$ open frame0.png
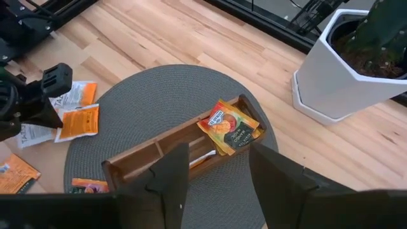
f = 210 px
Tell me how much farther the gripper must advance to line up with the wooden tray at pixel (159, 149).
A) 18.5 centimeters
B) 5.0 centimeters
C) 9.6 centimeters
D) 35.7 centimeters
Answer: A) 18.5 centimeters
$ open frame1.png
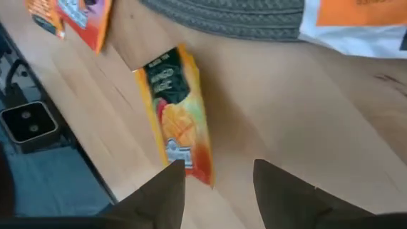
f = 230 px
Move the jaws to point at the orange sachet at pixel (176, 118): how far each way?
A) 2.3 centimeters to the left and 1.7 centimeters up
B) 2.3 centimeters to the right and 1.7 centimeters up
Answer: A) 2.3 centimeters to the left and 1.7 centimeters up
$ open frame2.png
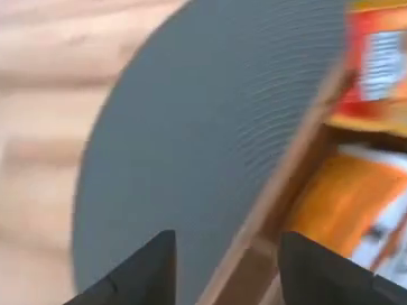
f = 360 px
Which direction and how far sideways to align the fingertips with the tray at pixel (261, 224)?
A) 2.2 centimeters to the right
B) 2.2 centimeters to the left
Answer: A) 2.2 centimeters to the right
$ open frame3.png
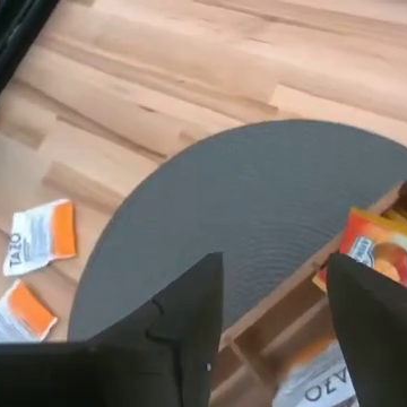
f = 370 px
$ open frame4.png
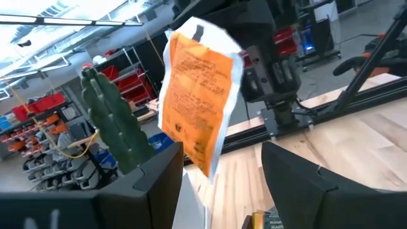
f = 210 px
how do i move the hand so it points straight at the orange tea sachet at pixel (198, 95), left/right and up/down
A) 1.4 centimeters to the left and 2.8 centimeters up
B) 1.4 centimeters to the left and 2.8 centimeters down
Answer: A) 1.4 centimeters to the left and 2.8 centimeters up
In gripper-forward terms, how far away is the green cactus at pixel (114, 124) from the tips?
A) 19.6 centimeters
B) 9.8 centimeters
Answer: A) 19.6 centimeters
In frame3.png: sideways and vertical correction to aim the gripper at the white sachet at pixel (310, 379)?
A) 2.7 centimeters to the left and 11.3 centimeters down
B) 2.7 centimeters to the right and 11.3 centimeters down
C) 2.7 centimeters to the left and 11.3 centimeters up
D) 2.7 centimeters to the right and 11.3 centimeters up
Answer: B) 2.7 centimeters to the right and 11.3 centimeters down
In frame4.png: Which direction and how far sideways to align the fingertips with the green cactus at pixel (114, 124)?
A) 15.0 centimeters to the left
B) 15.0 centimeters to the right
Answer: A) 15.0 centimeters to the left
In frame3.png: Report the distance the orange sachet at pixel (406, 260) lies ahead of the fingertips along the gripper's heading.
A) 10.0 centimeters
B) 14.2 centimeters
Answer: A) 10.0 centimeters
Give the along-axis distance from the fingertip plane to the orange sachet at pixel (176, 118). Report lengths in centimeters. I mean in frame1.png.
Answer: 2.6 centimeters.
